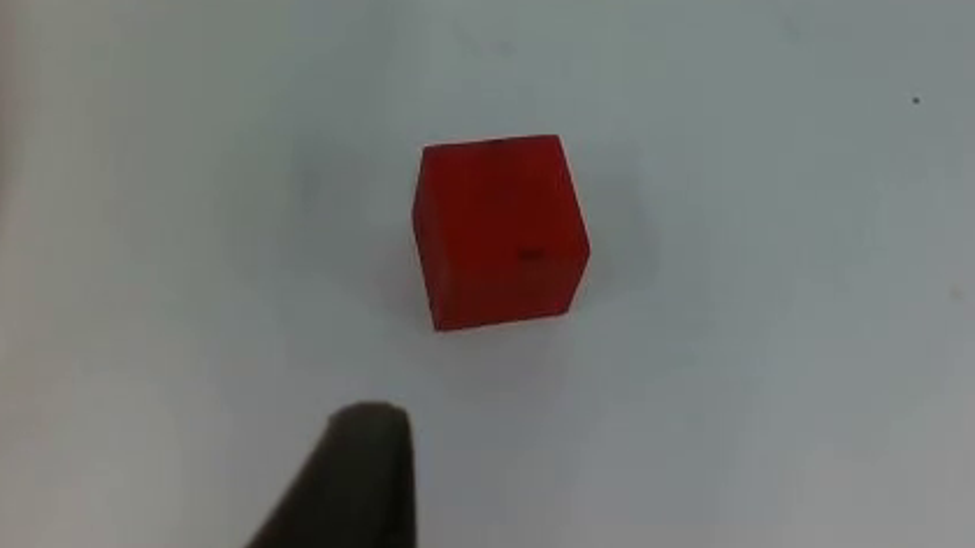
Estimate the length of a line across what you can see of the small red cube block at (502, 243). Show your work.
True size ≈ 6.6 cm
Edges: (488, 139), (513, 321)
Size in pixels = √((513 - 488)² + (321 - 139)²) = 184 px
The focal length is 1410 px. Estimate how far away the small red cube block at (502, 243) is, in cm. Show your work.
Distance = focal length × true size / size in pixels = 1410 × 6.6 / 184 = 50.6 cm
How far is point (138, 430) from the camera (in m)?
0.47
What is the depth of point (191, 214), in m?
0.52
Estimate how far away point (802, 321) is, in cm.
53.0
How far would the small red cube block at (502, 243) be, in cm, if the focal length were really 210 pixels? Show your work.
Distance = focal length × true size / size in pixels = 210 × 6.6 / 184 = 7.5 cm
